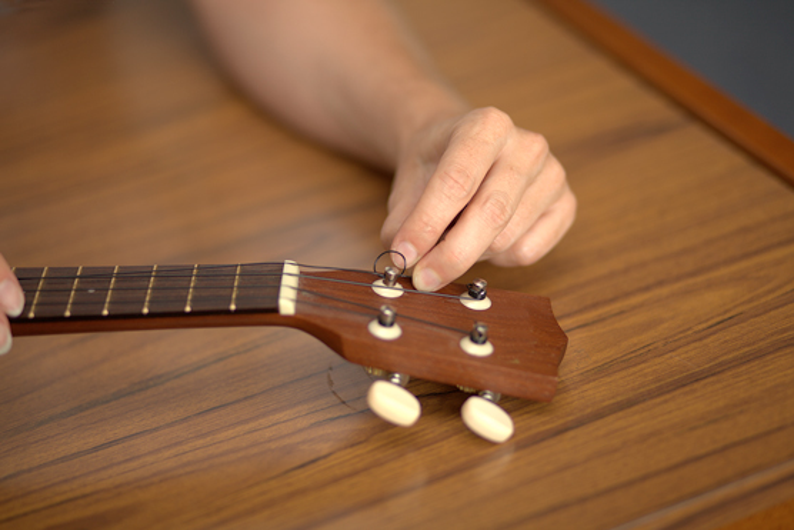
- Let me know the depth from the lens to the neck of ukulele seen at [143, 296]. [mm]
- 455 millimetres
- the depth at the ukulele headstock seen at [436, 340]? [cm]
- 45.0 centimetres
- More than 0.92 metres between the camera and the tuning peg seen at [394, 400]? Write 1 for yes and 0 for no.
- 0
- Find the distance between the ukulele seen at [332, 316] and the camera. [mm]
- 453 millimetres
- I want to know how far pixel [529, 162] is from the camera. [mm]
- 509 millimetres
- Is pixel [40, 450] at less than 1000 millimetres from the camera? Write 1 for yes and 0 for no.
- 1
